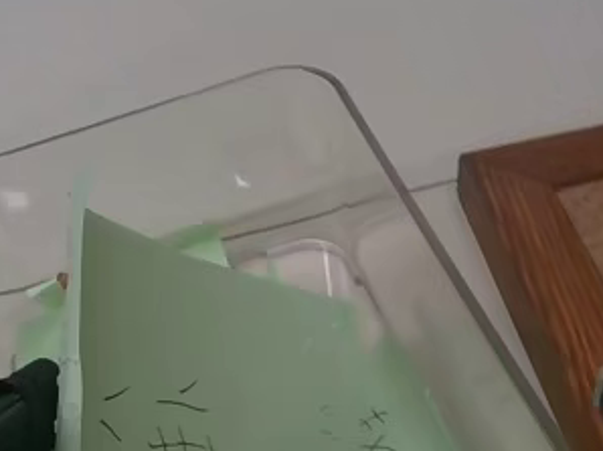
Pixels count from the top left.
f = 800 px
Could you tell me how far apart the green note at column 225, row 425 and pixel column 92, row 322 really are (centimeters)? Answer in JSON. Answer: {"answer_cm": 2.8}
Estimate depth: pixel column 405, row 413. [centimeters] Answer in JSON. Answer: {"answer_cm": 16.4}
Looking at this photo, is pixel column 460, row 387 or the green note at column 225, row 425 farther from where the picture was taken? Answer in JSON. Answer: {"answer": "pixel column 460, row 387"}
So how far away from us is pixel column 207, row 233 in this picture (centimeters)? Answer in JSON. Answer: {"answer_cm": 23.1}
